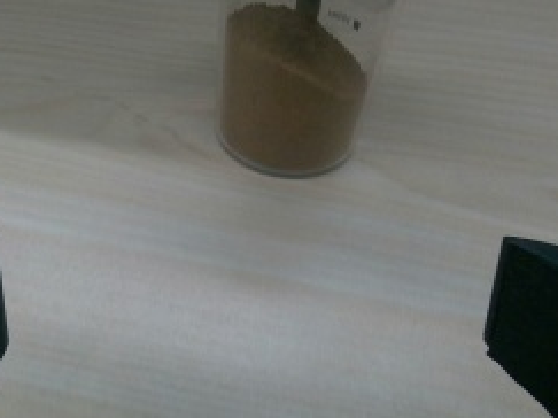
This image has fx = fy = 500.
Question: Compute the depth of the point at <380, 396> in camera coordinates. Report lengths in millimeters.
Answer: 178 mm

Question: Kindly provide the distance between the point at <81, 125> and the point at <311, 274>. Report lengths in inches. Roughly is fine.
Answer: 6 in

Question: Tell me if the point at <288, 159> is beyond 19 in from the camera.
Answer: no

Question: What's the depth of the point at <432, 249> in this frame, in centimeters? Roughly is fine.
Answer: 23 cm

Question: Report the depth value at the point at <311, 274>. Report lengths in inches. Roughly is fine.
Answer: 8 in

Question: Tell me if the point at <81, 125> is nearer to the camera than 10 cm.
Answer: no

